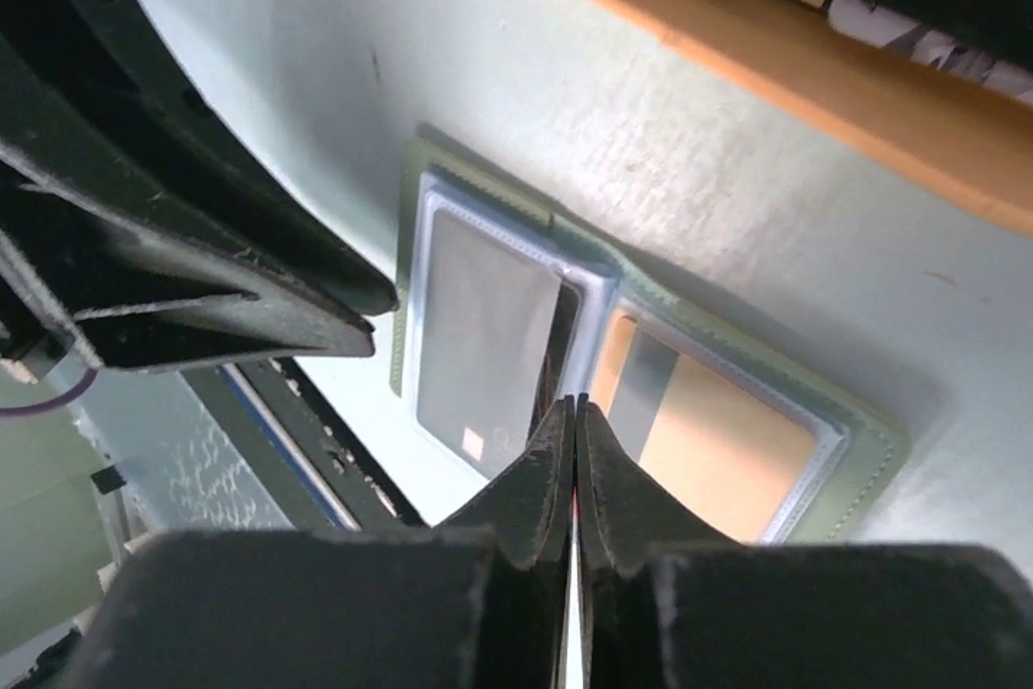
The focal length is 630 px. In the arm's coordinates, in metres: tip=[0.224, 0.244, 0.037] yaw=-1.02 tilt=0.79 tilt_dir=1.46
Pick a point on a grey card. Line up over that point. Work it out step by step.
Grey card: at (476, 320)
Spot straight below the gripper: (620, 382)
Error right in the image: about -0.053 m
Error up in the image: about 0.003 m
Image right, in the arm's axes = (cos(yaw), sin(yaw)) = (cos(-1.02), sin(-1.02)) = (0.523, -0.852)
Image up, in the arm's axes = (-sin(yaw), cos(yaw)) = (0.852, 0.523)
Move = error right * image right + error up * image up = -0.053 * (0.523, -0.852) + 0.003 * (0.852, 0.523) = (-0.025, 0.047) m
Target = tip + move = (0.224, 0.244) + (-0.025, 0.047) = (0.199, 0.291) m
Length of the move = sqrt((-0.025)^2 + 0.047^2) = 0.053 m
Lined up already (within 0.02 m)? 0.053 >= 0.02, so no
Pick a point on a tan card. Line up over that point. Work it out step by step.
Tan card: at (722, 436)
Spot straight below the gripper: (620, 382)
Error right in the image: about 0.030 m
Error up in the image: about -0.004 m
Image right, in the arm's axes = (cos(yaw), sin(yaw)) = (cos(-1.02), sin(-1.02)) = (0.523, -0.852)
Image up, in the arm's axes = (-sin(yaw), cos(yaw)) = (0.852, 0.523)
Move = error right * image right + error up * image up = 0.030 * (0.523, -0.852) + (-0.004) * (0.852, 0.523) = (0.012, -0.028) m
Target = tip + move = (0.224, 0.244) + (0.012, -0.028) = (0.236, 0.216) m
Length of the move = sqrt(0.012^2 + (-0.028)^2) = 0.030 m
Lined up already (within 0.02 m)? 0.030 >= 0.02, so no
